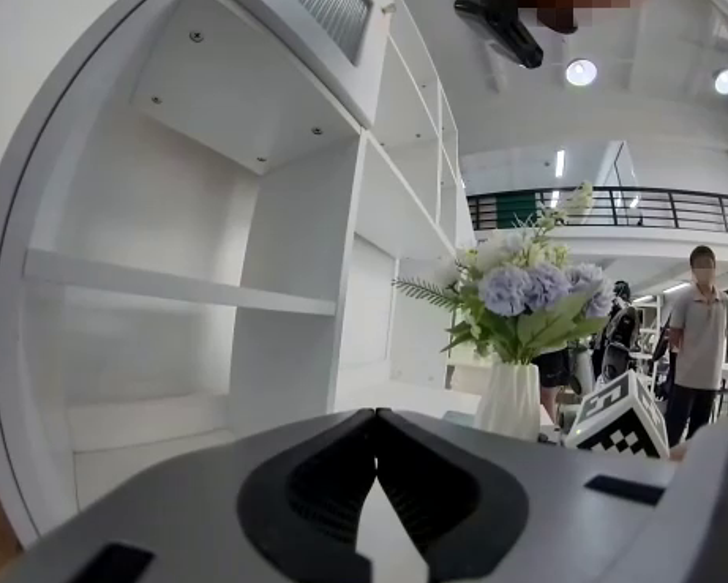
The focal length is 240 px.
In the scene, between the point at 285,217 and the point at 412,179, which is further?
the point at 412,179

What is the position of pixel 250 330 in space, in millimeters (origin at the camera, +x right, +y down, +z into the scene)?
(-171, 59, 336)

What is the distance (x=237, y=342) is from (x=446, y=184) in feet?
3.10

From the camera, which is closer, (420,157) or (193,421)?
(193,421)

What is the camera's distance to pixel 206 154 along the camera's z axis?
0.38m

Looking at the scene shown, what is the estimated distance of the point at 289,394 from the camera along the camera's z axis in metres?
0.28

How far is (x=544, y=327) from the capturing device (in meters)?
0.18

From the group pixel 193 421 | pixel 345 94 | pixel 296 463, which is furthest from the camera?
pixel 193 421

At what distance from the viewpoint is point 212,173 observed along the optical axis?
15.47 inches

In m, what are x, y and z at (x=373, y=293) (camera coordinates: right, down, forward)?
(0.035, 0.006, 0.880)

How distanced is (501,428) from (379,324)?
2.462 ft

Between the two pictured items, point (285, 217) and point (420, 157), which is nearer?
point (285, 217)

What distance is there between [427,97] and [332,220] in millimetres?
782

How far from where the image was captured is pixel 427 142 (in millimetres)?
681

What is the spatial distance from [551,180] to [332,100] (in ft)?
18.27

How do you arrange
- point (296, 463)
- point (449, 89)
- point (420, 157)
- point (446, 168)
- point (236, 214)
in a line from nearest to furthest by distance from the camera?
point (296, 463) < point (236, 214) < point (420, 157) < point (446, 168) < point (449, 89)

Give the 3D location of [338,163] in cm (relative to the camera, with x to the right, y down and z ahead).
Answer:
(-3.5, -17.4, 30.1)

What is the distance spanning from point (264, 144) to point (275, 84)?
11.9 cm

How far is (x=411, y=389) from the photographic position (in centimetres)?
84.0

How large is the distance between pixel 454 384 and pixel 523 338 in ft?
5.12

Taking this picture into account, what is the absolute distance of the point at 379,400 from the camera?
2.260 feet

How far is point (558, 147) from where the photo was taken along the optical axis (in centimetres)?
339.8

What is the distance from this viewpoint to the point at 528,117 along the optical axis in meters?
3.06
